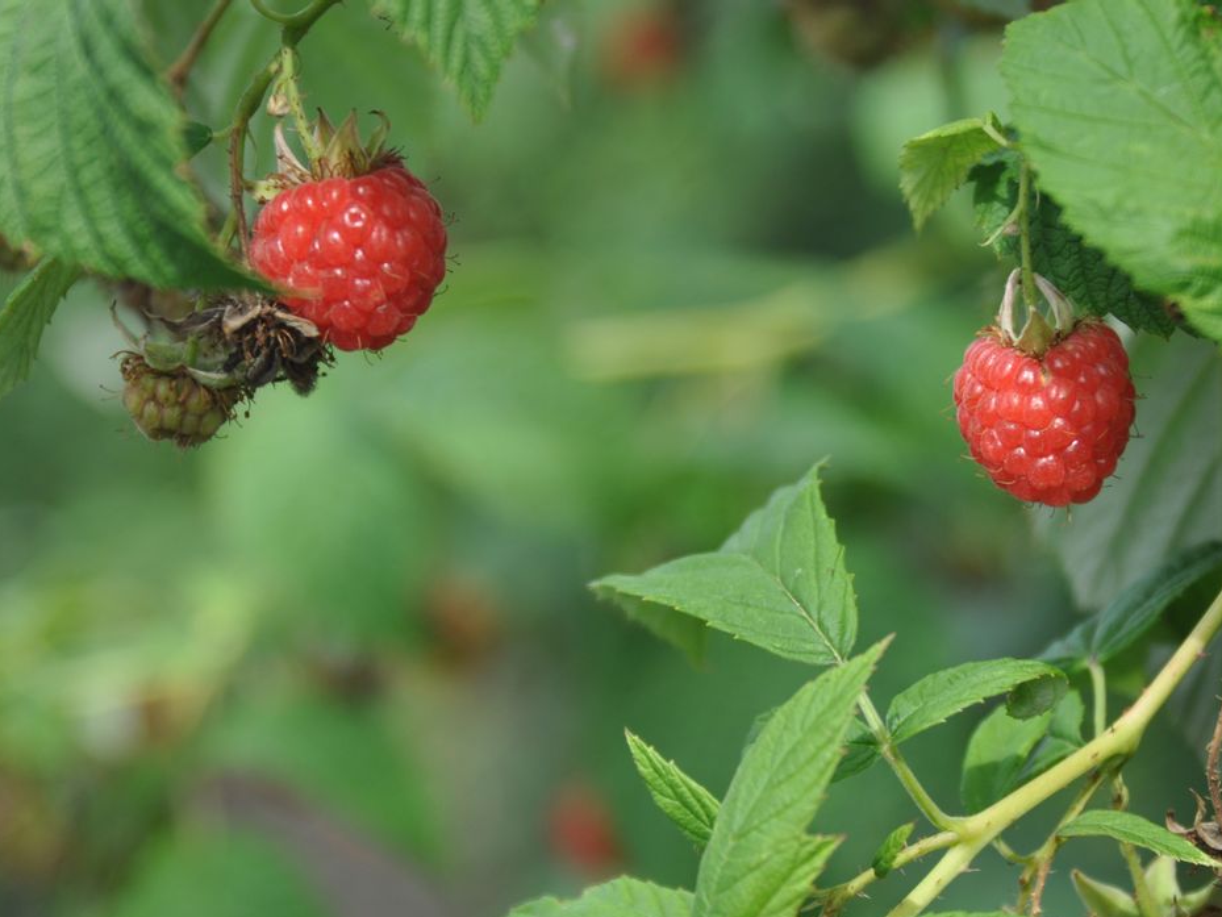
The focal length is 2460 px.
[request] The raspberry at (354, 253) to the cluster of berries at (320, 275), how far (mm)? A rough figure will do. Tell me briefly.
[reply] About 4 millimetres.
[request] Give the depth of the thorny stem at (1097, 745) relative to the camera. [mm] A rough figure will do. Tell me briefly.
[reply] 248 millimetres from the camera.
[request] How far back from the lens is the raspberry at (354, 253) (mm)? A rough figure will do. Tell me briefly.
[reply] The raspberry at (354, 253) sits about 267 millimetres away.
